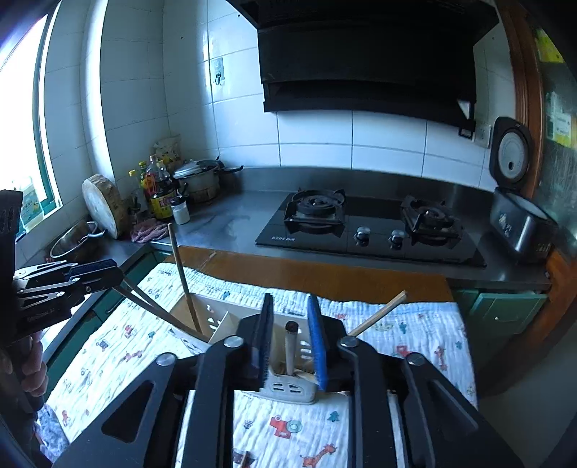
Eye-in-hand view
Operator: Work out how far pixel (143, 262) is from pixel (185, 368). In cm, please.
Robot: 83.0 centimeters.
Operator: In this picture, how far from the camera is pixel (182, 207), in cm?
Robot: 80.2 centimeters.
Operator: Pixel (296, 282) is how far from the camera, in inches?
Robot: 19.8 inches.
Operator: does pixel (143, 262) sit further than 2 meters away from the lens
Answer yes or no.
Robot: No.
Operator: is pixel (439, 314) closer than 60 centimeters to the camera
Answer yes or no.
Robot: Yes.
